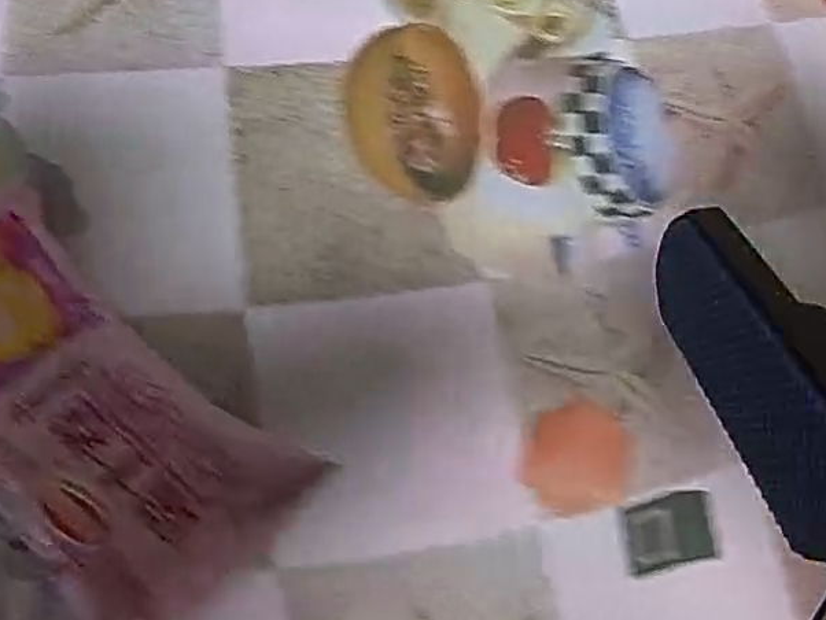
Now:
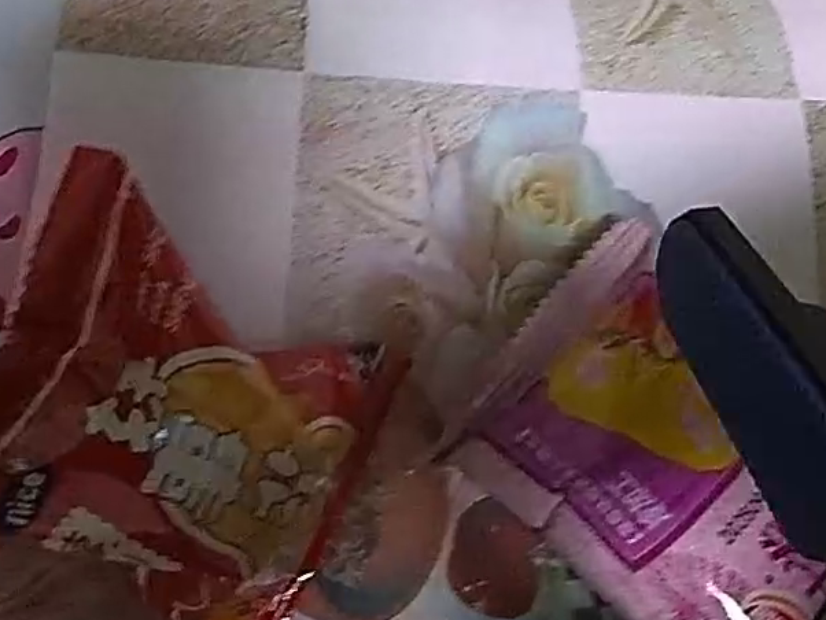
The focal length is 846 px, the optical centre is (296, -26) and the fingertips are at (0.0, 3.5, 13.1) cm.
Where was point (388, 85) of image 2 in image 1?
out of view
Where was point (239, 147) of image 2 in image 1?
out of view
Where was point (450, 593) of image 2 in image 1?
out of view
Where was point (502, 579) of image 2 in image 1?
out of view
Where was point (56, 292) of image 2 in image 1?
out of view
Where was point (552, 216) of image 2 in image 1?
out of view
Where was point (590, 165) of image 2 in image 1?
[7, 136]
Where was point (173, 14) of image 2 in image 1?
out of view
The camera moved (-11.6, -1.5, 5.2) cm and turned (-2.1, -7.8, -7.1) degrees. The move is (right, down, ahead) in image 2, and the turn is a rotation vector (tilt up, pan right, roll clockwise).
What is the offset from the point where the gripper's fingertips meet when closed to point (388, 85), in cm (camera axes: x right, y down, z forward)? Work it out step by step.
Match in image 1: out of view, so can't triangulate
Depth by eye ≈ 18.1 cm
Right of the camera = (x - centre x) * depth / focal length = (388 - 296) * 18.1 / 846 = 2.0 cm
Down from the camera = (y - centre y) * depth / focal length = (85 - (-26)) * 18.1 / 846 = 2.4 cm
Offset = (right, down, depth) - fingertips = (2.0, 2.4, 18.1) - (0.0, 3.5, 13.1) = (2.0, -1.1, 5.0) cm
Is that point where the fingertips would close? no
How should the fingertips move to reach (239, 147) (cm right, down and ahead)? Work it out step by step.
Match in image 1: out of view, so can't triangulate
Depth by eye ≈ 17.4 cm
Right of the camera = (x - centre x) * depth / focal length = (239 - 296) * 17.4 / 846 = -1.2 cm
Down from the camera = (y - centre y) * depth / focal length = (147 - (-26)) * 17.4 / 846 = 3.6 cm
Offset = (right, down, depth) - fingertips = (-1.2, 3.6, 17.4) - (0.0, 3.5, 13.1) = (-1.2, 0.1, 4.3) cm
Is that point where the fingertips would close? no
